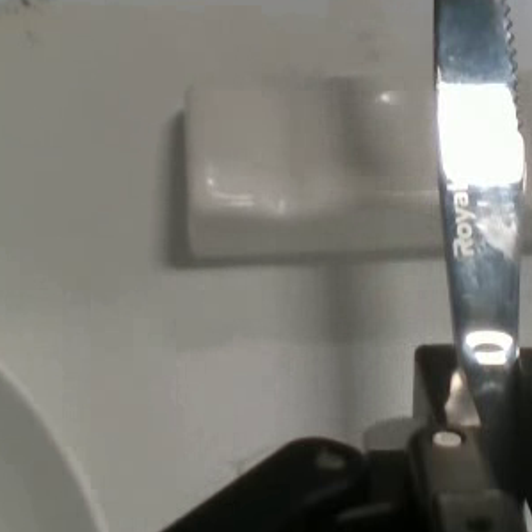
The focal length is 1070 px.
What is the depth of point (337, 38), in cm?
29.1
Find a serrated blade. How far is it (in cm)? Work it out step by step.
Location: (477, 112)
Endpoints: (440, 153), (523, 149)
Size in the image = √((523 − 440)² + (153 − 149)²) = 83 px
Physical size ≈ 1.4 cm
Distance from the camera = focal length × physical size ÷ size in the image = 1070 × 1.4 ÷ 83 = 18.0 cm
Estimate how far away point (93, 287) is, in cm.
25.5
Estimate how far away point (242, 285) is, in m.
0.259
